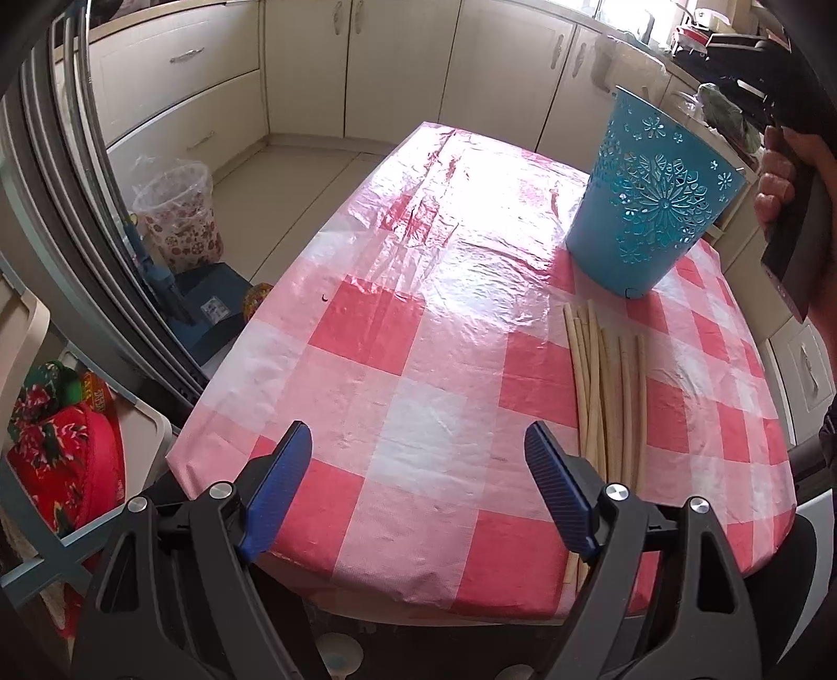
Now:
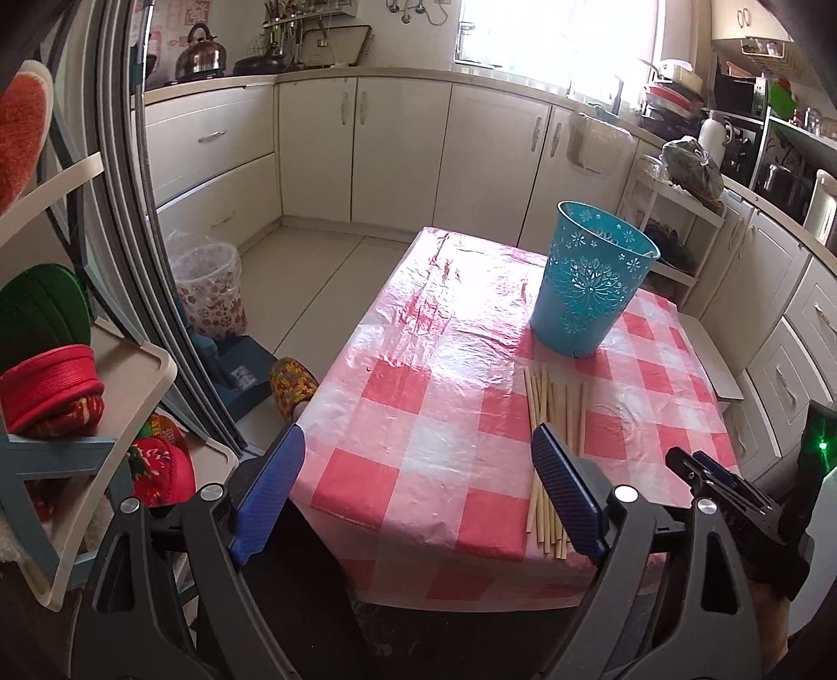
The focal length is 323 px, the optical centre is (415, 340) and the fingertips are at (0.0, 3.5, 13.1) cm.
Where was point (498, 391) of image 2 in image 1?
[529, 339]
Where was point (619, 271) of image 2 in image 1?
[707, 186]
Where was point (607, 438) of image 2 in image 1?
[669, 419]
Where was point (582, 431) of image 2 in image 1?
[643, 407]
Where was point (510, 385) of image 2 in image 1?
[545, 331]
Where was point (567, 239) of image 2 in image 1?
[636, 127]
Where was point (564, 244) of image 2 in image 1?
[630, 133]
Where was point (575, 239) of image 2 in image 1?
[649, 127]
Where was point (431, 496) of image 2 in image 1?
[416, 527]
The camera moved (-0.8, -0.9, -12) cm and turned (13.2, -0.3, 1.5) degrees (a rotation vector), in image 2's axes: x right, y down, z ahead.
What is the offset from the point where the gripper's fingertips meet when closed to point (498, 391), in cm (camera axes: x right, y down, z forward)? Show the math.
Same point in image 1: (529, 339)
Lens distortion: small
Corrected for the turn = (529, 339) rotated by (-13.2, 0.3, -1.5) degrees = (535, 412)
Disparity in x = 535 - 498 = 37 px
Pixels from centre = 535 - 415 = 120 px
Depth = (focal length * move right - pixels from centre * move ahead) / disparity = (323 * (-0.8) - 120 * (-12)) / 37 = (-258.4 - (-1440)) / 37 = 1181.6 / 37 = 31.9 cm
Right of the camera: about 8.5 cm
Down from the camera: about 5.3 cm
Offset = (right, down, depth) - fingertips = (8.5, 5.3, 31.9) - (0.0, 3.5, 13.1) = (8.5, 1.8, 18.8) cm
Would the fingertips close on that exact spot? no
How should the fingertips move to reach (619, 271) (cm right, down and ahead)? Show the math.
Same point in image 1: (707, 186)
Lens distortion: too large to triangulate
Estimated depth: about 26.8 cm
Right of the camera: about 20.1 cm
Down from the camera: about -6.8 cm
Offset = (right, down, depth) - fingertips = (20.1, -6.8, 26.8) - (0.0, 3.5, 13.1) = (20.1, -10.3, 13.7) cm
Would the fingertips close on that exact spot? no
